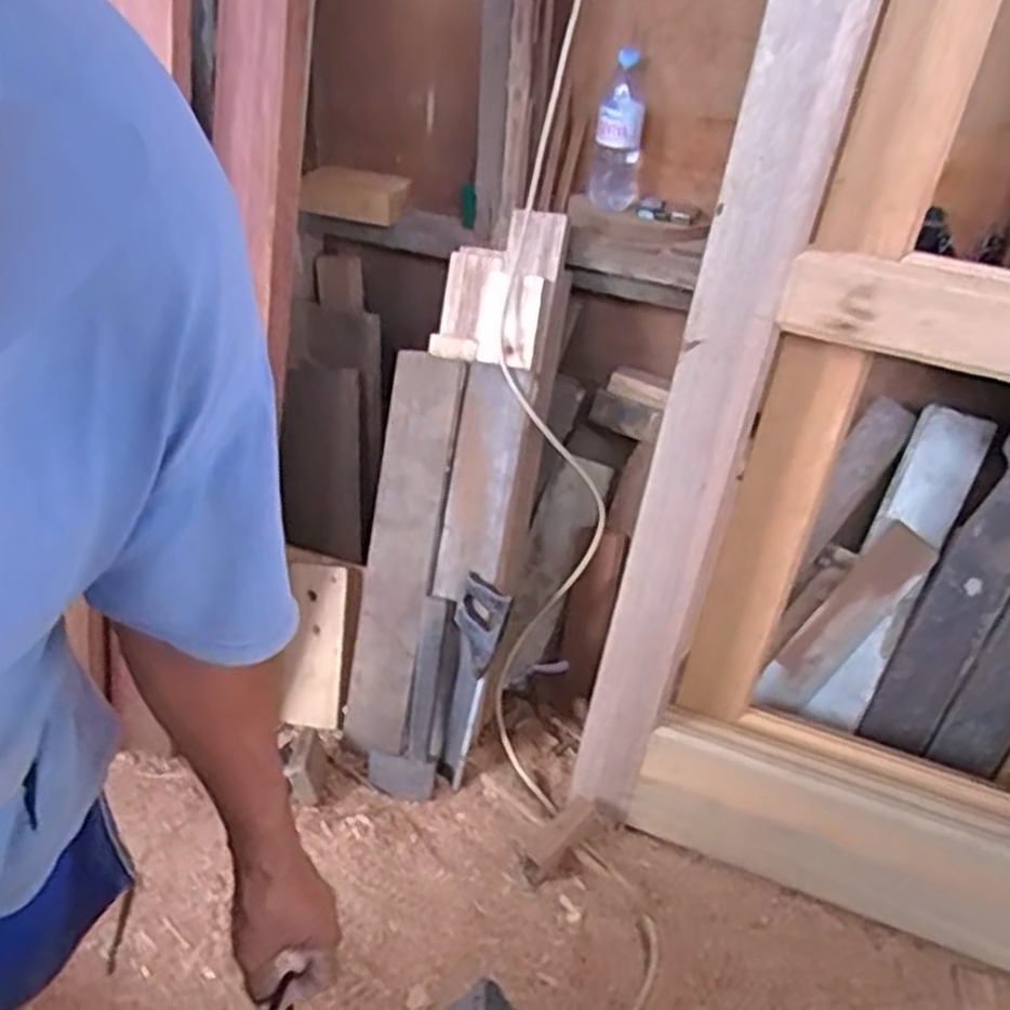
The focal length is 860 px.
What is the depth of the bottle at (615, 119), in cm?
135.7
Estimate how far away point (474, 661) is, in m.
1.357
